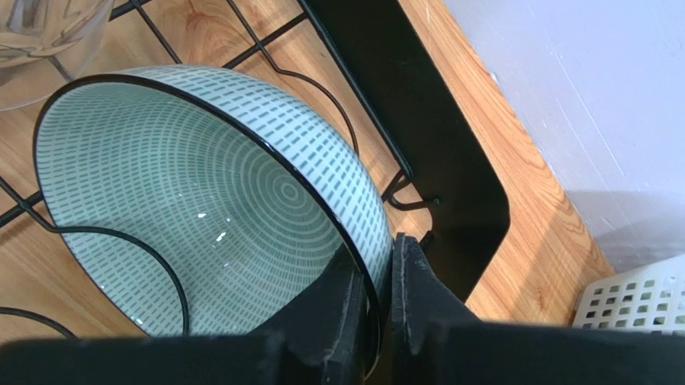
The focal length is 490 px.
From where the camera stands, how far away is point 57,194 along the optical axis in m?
0.150

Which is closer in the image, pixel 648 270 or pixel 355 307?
pixel 355 307

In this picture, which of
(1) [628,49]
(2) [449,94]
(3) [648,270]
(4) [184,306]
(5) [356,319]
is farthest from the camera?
(3) [648,270]

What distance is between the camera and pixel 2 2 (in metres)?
0.106

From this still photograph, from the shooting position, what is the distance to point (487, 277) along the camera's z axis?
315 millimetres

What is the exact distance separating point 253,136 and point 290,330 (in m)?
0.043

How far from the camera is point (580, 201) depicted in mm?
380

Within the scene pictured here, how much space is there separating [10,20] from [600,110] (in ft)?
1.037

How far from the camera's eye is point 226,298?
0.175 m

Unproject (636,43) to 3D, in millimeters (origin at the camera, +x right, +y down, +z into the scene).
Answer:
(169, -86, 270)

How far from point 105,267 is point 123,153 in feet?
0.136

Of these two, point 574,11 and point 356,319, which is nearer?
point 356,319

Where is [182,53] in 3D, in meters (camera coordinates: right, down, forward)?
(-0.069, -0.060, 0.217)

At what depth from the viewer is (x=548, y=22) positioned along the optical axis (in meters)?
0.291

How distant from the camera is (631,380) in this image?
3.1 centimetres

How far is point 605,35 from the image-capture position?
0.276 metres

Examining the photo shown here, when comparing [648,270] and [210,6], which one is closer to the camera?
[210,6]

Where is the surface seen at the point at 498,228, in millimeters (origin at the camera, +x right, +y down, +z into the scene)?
(72, 17, 222)

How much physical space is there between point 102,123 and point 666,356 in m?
0.141

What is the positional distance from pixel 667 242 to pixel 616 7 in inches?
7.80

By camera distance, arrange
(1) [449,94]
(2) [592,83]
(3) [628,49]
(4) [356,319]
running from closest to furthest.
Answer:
(4) [356,319] → (1) [449,94] → (3) [628,49] → (2) [592,83]

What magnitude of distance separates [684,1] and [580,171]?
145 millimetres

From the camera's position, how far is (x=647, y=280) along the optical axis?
1.057 ft
